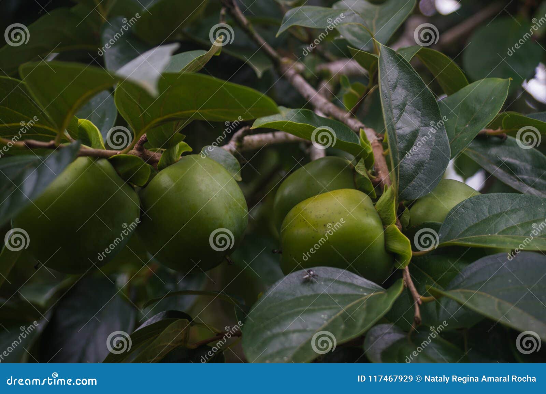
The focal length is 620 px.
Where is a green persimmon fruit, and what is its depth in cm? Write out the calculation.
Pixel: (81, 217)
Edges: (33, 255), (124, 182)
Apparent size = √((124 - 33)² + (255 - 182)²) = 117 px
True size ≈ 6.9 cm
Depth = focal length · true size / apparent size = 620 · 6.9 / 117 = 36.6 cm
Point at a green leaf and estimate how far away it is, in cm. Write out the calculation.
Pixel: (313, 314)
Edges: (242, 340), (402, 283)
Apparent size = √((402 - 242)² + (340 - 283)²) = 170 px
True size ≈ 9.6 cm
Depth = focal length · true size / apparent size = 620 · 9.6 / 170 = 35.0 cm
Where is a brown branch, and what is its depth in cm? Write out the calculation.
Pixel: (414, 295)
Edges: (406, 266), (419, 325)
Apparent size = √((419 - 406)² + (325 - 266)²) = 60 px
True size ≈ 3.6 cm
Depth = focal length · true size / apparent size = 620 · 3.6 / 60 = 37.2 cm
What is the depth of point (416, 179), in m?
0.408
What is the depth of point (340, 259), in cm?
38.5
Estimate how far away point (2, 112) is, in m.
0.388
